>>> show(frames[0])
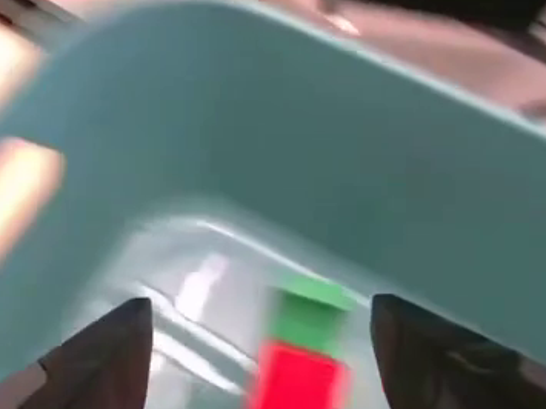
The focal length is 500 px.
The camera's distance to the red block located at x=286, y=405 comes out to 16.9 centimetres.
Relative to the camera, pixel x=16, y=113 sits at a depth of 13.9 centimetres.
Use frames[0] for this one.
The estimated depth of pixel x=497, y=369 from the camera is 7.5 centimetres.
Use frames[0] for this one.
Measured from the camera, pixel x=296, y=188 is 23.0 centimetres away.
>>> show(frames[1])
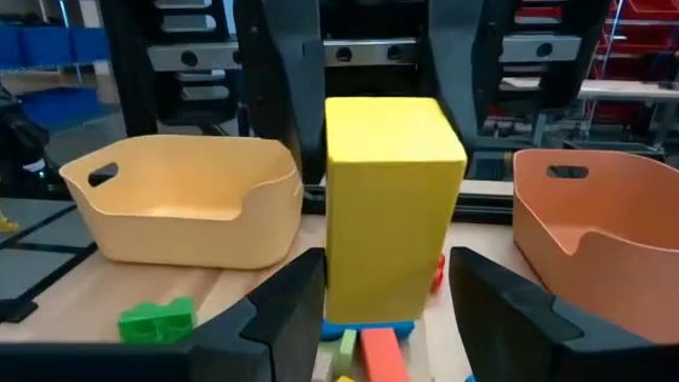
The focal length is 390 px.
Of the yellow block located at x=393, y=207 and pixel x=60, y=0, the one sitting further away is pixel x=60, y=0.
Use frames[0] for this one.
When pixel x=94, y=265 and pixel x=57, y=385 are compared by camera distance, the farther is pixel x=94, y=265.
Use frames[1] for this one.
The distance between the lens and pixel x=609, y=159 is 53.0 centimetres.
